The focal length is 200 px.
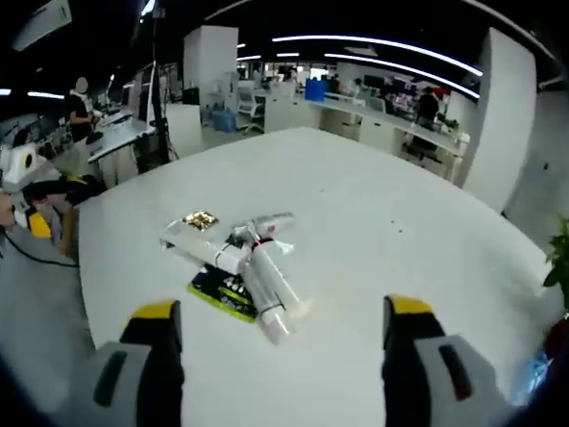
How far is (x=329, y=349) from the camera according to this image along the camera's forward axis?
214mm

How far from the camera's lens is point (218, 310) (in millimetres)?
250

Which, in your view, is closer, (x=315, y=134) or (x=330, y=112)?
(x=315, y=134)

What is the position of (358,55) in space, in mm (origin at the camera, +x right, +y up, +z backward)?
(2056, 4339, -3987)

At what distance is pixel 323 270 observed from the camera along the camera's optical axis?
32.1 cm

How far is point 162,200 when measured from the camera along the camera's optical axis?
1.469 feet

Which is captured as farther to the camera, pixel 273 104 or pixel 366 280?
pixel 273 104

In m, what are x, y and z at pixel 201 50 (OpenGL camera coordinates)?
(-1.741, 3.446, -2.930)

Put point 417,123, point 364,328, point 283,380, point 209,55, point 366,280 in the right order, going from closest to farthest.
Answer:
1. point 283,380
2. point 364,328
3. point 366,280
4. point 417,123
5. point 209,55

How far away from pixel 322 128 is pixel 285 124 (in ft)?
1.95

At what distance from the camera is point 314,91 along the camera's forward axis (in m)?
2.47

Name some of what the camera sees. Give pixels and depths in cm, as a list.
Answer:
- green sachet (219,287): 27.8 cm

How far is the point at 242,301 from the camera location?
26.3 cm

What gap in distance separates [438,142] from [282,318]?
2.35 m

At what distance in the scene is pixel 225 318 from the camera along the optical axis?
9.49 inches

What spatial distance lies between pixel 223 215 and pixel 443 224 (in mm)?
586

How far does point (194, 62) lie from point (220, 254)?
15.487 ft

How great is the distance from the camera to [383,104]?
8.694 feet
